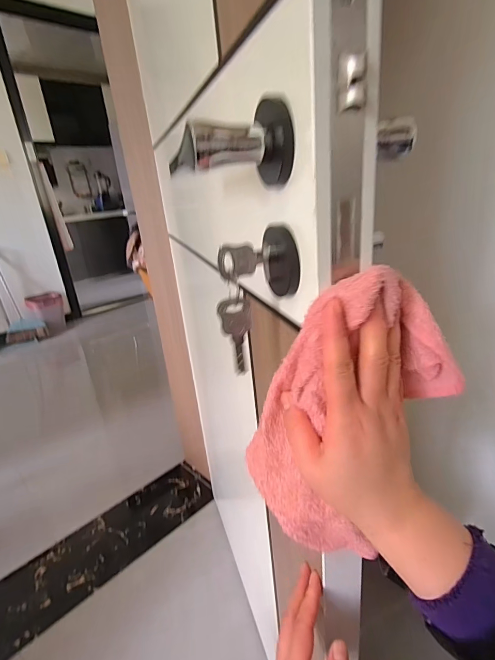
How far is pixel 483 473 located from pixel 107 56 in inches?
52.74

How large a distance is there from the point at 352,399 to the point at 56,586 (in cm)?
124.1

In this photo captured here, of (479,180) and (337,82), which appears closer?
(337,82)

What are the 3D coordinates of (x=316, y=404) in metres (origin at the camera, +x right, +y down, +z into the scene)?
(0.050, 0.053, 0.254)

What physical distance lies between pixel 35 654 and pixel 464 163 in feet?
4.702

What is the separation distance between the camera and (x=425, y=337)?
0.256 m

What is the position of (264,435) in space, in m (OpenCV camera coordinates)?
(0.015, 0.085, 0.289)

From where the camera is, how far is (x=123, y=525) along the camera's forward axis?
1227mm

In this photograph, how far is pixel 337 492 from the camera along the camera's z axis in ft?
0.808

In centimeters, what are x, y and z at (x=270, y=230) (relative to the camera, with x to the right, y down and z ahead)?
(1.9, -7.5, 27.7)

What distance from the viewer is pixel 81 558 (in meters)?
1.135

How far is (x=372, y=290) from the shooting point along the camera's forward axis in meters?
0.218

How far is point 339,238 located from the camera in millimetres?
226

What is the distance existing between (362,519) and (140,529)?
3.861ft

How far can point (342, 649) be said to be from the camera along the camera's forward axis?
29.4 cm

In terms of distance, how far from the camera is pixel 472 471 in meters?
0.712

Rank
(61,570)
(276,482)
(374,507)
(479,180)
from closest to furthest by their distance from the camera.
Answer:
(374,507), (276,482), (479,180), (61,570)

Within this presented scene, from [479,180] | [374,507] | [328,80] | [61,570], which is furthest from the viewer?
[61,570]

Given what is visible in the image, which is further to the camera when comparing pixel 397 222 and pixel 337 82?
pixel 397 222

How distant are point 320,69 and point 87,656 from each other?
4.080ft

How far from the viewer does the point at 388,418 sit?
0.252 metres

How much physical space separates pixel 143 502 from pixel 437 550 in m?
1.269

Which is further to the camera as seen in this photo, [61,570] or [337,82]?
[61,570]
